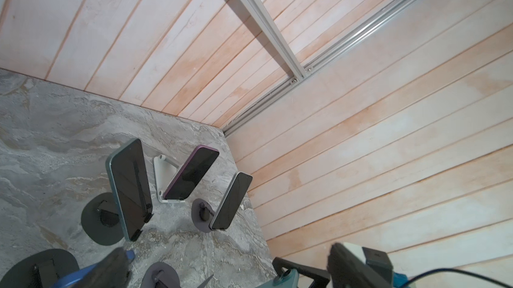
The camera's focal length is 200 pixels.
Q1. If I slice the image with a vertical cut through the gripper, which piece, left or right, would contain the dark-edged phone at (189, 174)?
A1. Left

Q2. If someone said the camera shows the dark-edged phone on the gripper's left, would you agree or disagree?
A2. Agree

